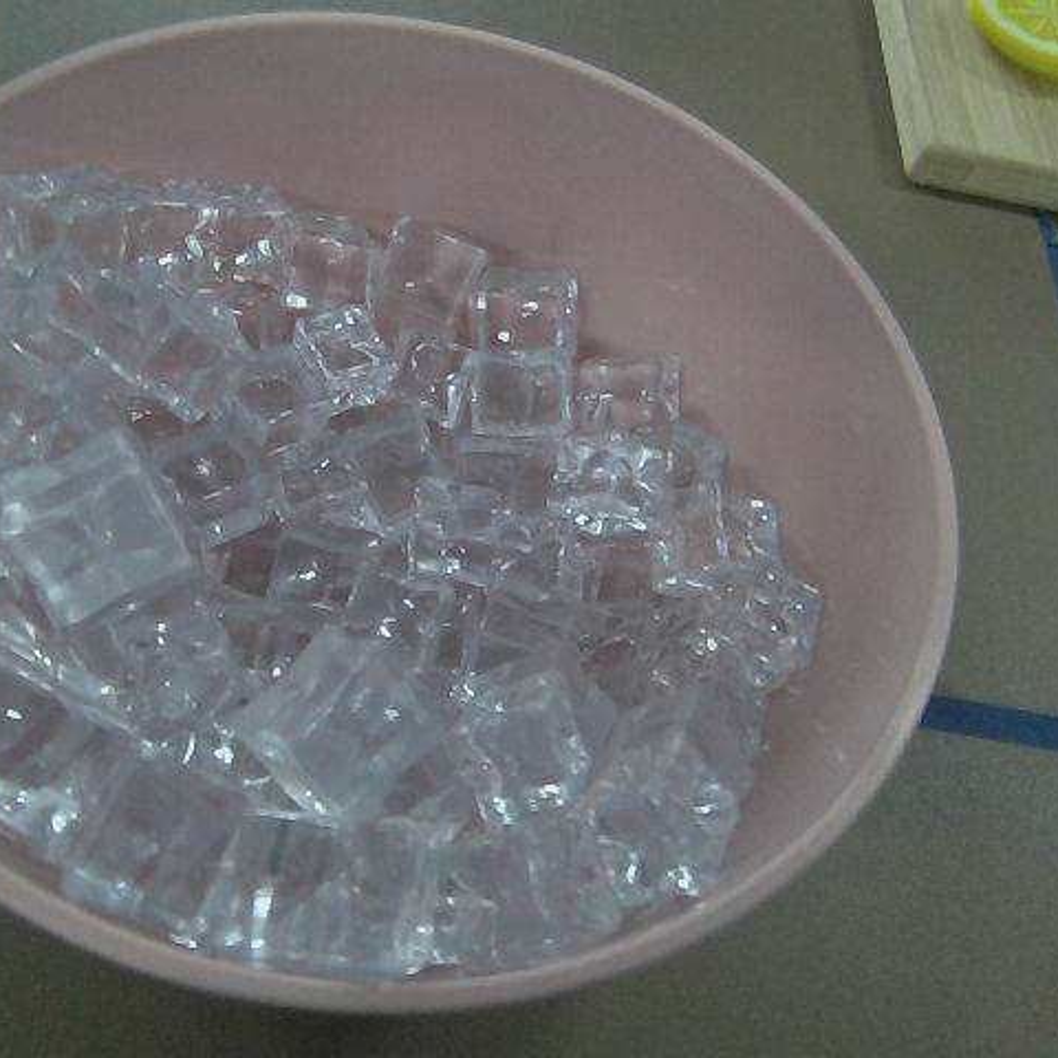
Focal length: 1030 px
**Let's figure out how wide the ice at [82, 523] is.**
About 2.8 centimeters, judging by the image.

